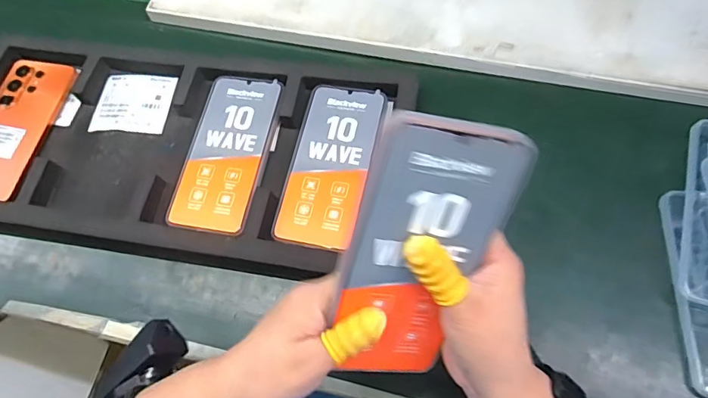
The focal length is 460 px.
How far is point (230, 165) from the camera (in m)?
0.455
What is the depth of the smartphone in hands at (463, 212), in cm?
25.9
